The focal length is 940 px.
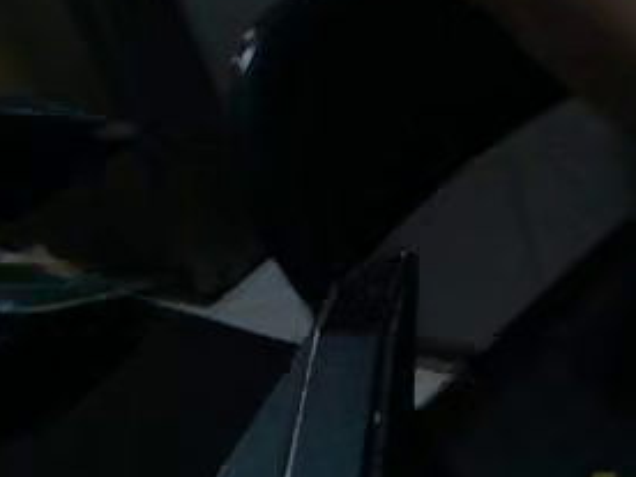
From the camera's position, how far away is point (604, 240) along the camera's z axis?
2.833 feet

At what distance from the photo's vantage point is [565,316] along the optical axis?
2.632ft

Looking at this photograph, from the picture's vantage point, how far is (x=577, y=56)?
51.1 centimetres

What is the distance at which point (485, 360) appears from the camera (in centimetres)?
78.5

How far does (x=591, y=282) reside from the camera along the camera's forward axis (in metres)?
0.826

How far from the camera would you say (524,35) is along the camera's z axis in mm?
527

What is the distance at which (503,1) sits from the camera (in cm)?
51.3
